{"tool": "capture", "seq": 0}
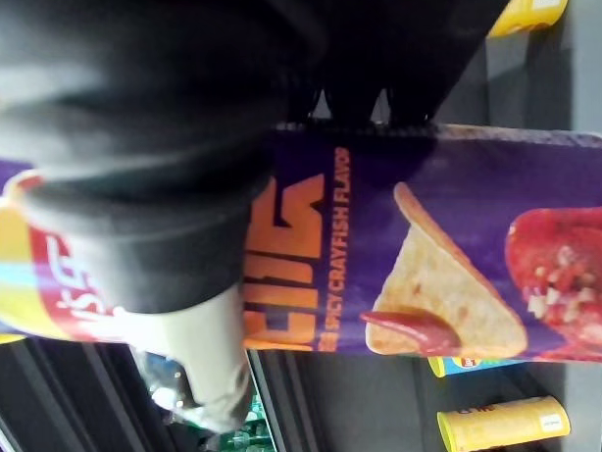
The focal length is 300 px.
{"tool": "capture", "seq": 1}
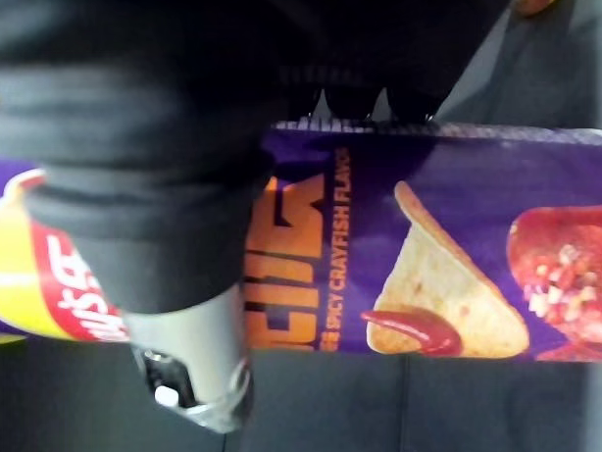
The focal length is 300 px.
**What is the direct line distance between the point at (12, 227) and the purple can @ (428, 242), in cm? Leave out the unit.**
10.6

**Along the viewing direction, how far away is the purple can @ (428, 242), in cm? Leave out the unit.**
7.6

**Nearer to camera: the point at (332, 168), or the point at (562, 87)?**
point at (332, 168)

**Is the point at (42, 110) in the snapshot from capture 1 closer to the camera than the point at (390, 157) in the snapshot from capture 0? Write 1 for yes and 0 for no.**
1

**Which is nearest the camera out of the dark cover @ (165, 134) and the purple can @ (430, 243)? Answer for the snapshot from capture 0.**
dark cover

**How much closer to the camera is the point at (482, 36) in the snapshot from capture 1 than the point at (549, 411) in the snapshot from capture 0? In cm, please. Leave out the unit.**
43.0

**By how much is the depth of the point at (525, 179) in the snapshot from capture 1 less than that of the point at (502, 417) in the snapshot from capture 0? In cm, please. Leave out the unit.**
43.8

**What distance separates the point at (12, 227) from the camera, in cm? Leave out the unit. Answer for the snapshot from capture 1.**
7.3

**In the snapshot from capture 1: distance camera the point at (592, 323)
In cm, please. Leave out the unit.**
7.8

